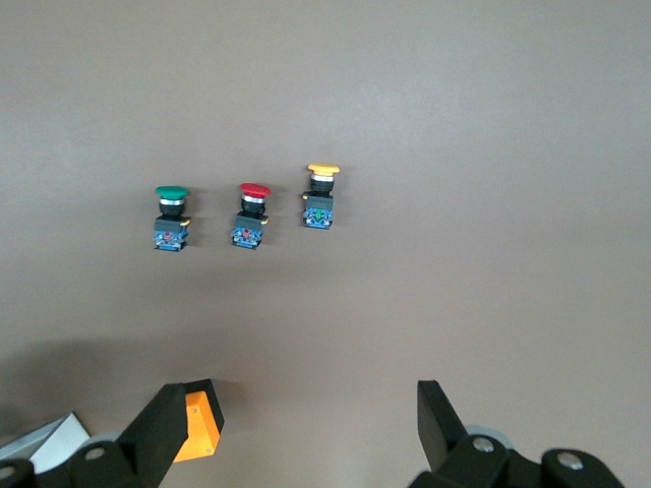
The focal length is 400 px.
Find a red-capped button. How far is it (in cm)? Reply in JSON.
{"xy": [254, 190], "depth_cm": 47.6}
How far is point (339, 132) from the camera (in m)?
0.490
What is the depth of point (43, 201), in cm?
50.1
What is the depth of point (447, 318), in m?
0.553
